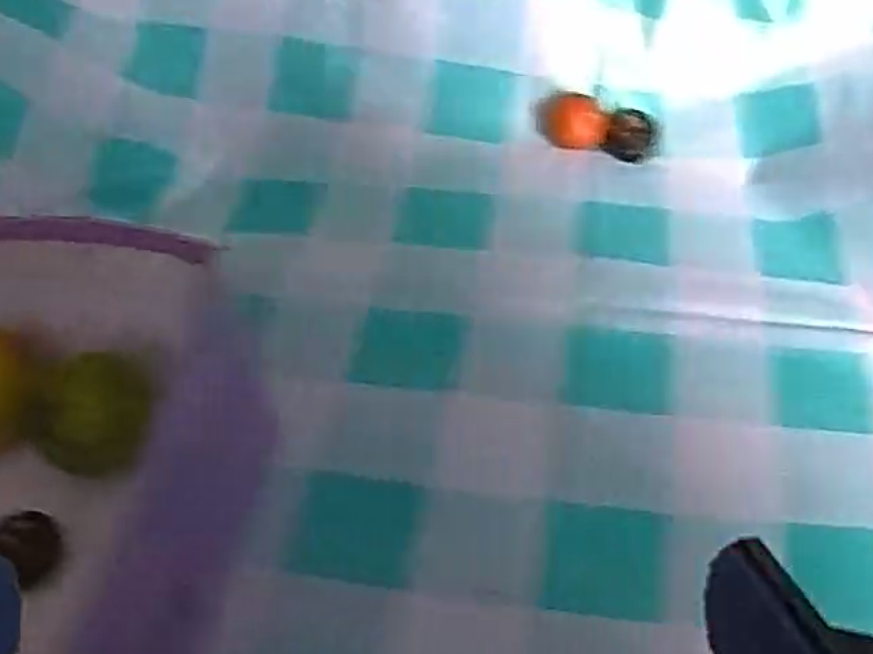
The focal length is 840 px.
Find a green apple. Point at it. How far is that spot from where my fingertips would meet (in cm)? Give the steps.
Where the fingertips would meet: pixel (365, 537), depth ≈ 13.1 cm
Green apple: pixel (95, 412), depth ≈ 37.8 cm
Ahead = object depth − fingertip depth = 37.8 − 13.1 = 24.7 cm
Right of the fingertips ≈ -12.7 cm
Down from the fingertips ≈ 0.9 cm
Distance = √(ahead² + right² + down²) = √(24.7² + (-12.7)² + 0.9²) = 27.8 cm
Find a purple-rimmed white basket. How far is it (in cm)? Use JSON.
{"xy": [177, 511], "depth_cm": 30.2}
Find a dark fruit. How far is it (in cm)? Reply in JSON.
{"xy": [632, 132], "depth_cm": 54.7}
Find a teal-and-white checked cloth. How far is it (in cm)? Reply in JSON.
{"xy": [505, 375], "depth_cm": 43.6}
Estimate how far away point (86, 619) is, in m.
0.235
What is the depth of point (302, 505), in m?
0.394
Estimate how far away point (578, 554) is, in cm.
35.9
